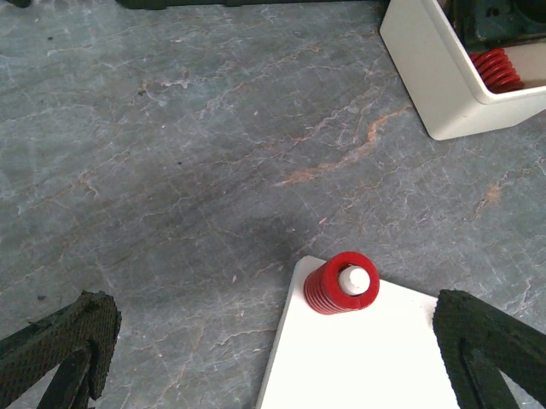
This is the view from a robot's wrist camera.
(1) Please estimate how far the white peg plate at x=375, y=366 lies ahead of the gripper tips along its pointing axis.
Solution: 7.3 centimeters
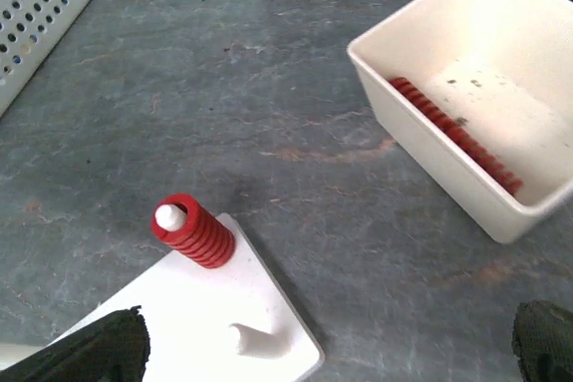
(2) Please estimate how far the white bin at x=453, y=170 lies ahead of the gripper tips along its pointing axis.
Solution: 12.1 centimeters
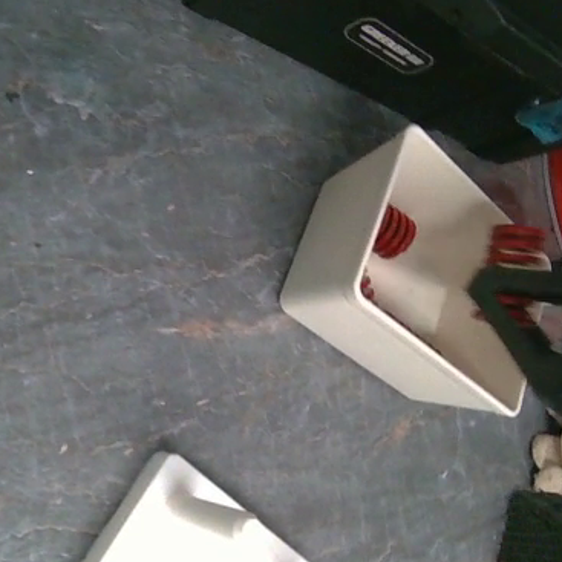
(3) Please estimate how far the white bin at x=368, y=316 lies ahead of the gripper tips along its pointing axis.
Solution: 20.8 centimeters
